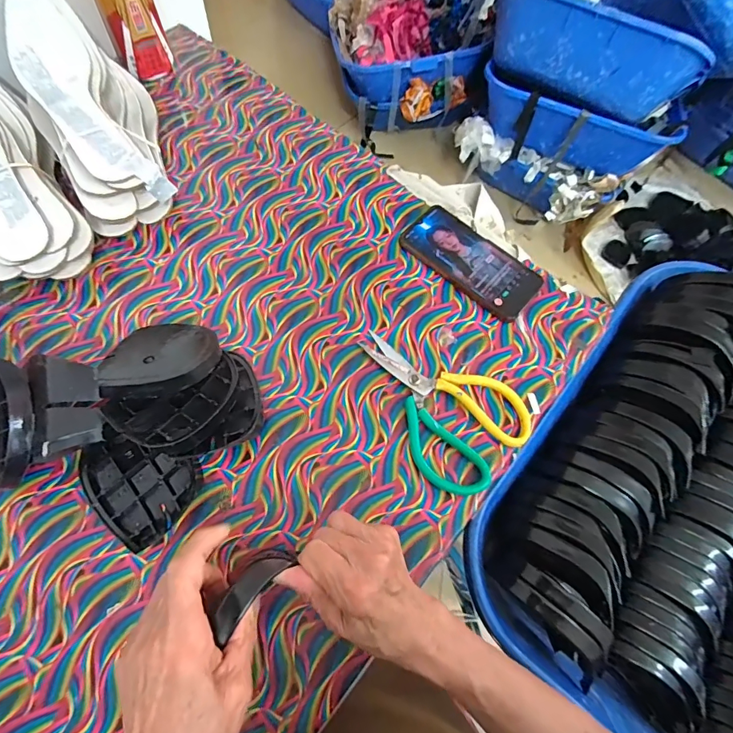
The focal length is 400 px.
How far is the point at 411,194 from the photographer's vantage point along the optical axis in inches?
20.73

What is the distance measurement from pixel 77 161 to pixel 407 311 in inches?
15.42

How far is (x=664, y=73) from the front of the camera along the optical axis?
111.0 cm

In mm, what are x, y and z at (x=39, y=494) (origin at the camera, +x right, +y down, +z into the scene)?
(-294, 115, 334)

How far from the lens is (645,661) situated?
1.490ft

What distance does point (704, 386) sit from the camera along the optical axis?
0.49 meters

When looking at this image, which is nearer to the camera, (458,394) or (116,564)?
(116,564)

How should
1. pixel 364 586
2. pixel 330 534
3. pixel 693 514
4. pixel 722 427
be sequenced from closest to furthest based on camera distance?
pixel 364 586 < pixel 330 534 < pixel 693 514 < pixel 722 427

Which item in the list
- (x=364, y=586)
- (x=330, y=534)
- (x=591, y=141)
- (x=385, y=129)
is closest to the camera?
(x=364, y=586)

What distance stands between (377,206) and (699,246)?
143.8 centimetres

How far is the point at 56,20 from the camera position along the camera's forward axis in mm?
466

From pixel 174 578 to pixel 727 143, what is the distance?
6.610 feet

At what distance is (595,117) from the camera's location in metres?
1.22

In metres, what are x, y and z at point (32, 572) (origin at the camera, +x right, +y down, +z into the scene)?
(-0.281, 0.174, 0.310)

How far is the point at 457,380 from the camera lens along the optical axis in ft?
1.37

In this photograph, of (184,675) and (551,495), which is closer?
(184,675)

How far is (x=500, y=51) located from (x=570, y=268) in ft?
2.28

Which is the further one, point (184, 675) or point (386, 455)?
point (386, 455)

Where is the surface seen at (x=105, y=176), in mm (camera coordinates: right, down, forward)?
(-281, -203, 422)

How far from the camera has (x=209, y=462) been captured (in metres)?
0.36

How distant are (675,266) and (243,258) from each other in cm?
59.7

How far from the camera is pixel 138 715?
199 mm

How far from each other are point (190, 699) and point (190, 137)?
23.88 inches
